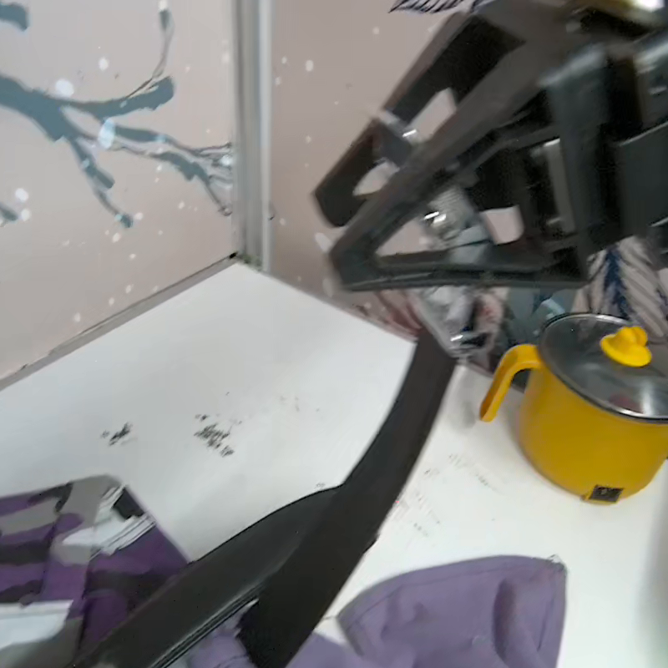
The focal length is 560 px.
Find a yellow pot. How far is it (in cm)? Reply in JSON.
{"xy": [614, 396], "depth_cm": 53.3}
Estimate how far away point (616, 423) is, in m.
0.528
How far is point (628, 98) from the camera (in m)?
0.141
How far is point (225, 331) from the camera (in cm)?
73.0
